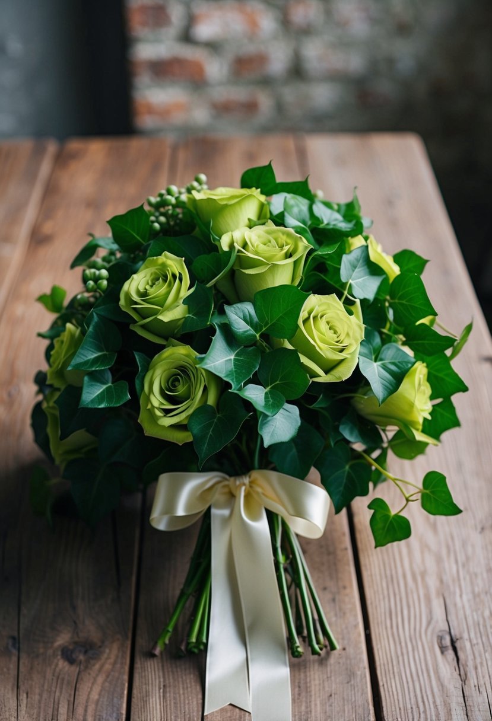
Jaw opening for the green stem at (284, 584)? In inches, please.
0.2 inches
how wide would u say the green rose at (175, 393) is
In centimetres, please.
6.6 centimetres
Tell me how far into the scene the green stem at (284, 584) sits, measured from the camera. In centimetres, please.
81.2 centimetres
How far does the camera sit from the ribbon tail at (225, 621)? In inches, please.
31.8 inches
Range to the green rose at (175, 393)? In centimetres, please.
76.0 centimetres
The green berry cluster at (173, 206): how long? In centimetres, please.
5.9 centimetres
